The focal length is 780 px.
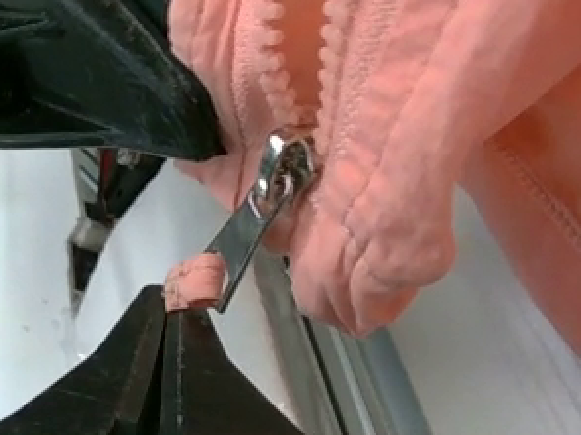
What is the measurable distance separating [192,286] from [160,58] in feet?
0.127

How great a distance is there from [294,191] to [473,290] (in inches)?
4.87

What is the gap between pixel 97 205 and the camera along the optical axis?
0.440 metres

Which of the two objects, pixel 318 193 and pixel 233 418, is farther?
pixel 318 193

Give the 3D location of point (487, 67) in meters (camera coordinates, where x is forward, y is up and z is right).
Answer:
(0.090, 0.017, 0.022)

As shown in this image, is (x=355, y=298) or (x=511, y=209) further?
(x=511, y=209)

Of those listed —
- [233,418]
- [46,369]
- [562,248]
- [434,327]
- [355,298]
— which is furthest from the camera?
[46,369]

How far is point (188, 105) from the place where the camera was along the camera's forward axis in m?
0.124

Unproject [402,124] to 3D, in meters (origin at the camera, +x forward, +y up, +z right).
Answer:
(0.096, 0.011, 0.013)

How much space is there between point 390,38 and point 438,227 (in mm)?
24

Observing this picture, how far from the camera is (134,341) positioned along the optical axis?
0.362 feet

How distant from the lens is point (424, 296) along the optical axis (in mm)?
240

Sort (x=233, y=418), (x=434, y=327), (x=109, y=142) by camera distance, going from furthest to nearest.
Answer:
1. (x=434, y=327)
2. (x=109, y=142)
3. (x=233, y=418)

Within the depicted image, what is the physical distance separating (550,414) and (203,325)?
11.3 cm

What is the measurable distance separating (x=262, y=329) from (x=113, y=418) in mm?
204

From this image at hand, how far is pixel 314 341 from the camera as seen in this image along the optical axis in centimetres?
27.4

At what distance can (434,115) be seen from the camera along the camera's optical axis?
93 millimetres

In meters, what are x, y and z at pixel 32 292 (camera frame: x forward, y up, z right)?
(0.490, -0.049, -0.168)

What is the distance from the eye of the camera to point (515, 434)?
0.667ft

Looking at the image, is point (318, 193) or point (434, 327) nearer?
point (318, 193)

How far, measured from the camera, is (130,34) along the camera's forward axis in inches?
5.01

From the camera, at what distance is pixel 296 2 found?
107 mm
